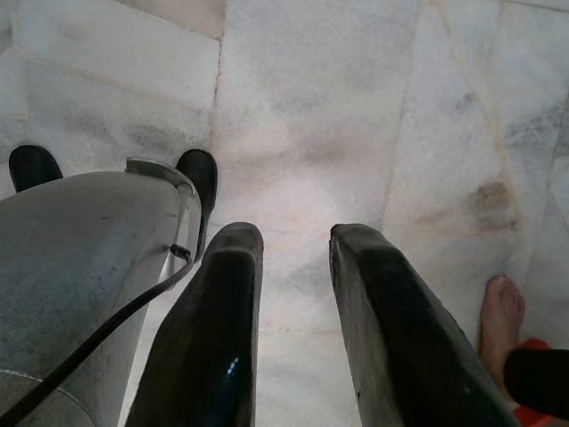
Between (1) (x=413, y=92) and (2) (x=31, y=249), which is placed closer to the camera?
(2) (x=31, y=249)

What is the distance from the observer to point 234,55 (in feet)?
1.89

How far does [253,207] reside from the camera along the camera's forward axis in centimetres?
62.8

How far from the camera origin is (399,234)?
670mm

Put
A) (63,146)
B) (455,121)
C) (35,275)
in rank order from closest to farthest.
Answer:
(35,275)
(63,146)
(455,121)

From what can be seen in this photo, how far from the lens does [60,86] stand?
0.55 meters

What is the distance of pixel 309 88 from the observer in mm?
600

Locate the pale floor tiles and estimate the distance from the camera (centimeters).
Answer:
(356, 107), 61.5 centimeters

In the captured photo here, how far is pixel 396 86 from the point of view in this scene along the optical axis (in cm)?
61.8

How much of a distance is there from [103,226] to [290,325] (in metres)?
0.56

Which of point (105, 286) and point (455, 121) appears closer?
point (105, 286)

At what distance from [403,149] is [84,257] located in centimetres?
59.7

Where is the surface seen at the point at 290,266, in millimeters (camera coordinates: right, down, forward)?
(10, 95, 654)

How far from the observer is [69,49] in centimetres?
54.4

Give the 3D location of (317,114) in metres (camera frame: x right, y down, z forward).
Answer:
(0.056, -0.169, 0.610)

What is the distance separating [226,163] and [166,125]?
115 mm

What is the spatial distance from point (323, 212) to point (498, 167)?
34.7cm

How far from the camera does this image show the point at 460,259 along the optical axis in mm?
696
